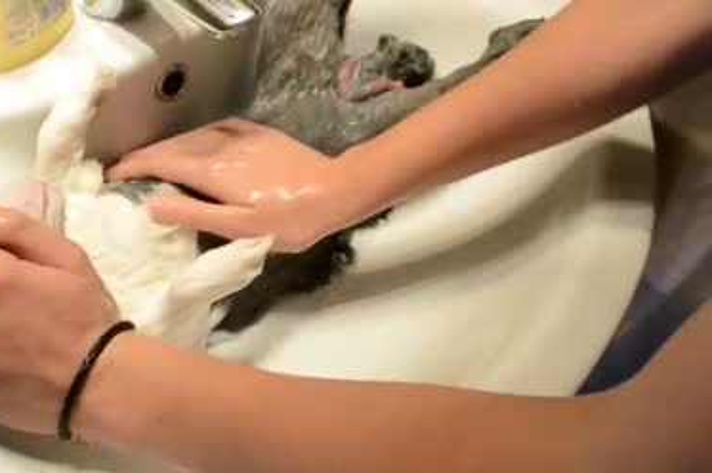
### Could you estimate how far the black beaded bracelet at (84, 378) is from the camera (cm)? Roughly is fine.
Depth: 85 cm.

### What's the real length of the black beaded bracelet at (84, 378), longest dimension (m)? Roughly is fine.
Around 0.06 m, longest side.

